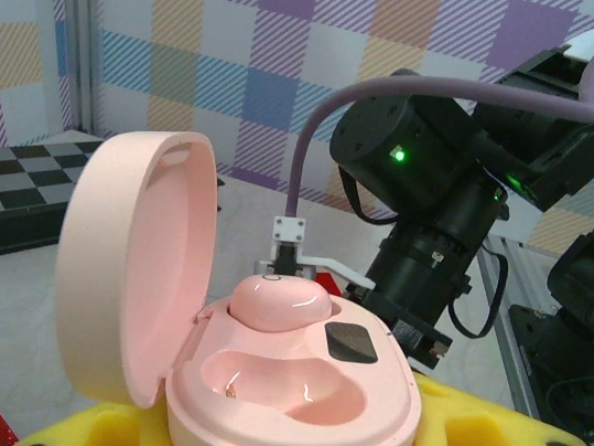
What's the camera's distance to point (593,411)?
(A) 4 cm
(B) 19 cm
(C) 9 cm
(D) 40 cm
D

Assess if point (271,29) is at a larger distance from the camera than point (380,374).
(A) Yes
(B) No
A

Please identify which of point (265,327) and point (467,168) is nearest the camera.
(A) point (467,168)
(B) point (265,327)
B

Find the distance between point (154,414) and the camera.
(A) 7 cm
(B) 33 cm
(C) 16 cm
A

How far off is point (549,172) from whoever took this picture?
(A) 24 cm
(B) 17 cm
A

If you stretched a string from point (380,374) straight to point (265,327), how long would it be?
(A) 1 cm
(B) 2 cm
B

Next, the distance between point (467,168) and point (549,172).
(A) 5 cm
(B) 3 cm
A

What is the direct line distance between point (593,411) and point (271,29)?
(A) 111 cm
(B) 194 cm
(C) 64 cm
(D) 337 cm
C

